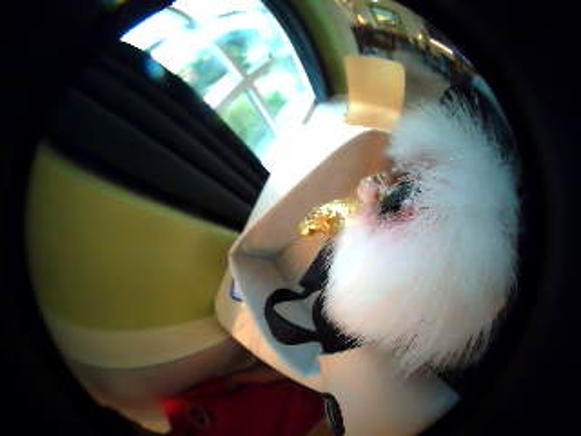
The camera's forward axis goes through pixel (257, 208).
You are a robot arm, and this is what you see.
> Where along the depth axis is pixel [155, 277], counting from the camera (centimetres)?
29.1 centimetres.
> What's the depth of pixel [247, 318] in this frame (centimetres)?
37.6 centimetres.
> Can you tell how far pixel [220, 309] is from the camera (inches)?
17.7 inches.
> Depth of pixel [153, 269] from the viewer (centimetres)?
28.9 centimetres.
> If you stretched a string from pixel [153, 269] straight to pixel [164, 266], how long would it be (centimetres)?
3.2 centimetres.
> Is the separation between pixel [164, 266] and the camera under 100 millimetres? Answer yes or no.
No.
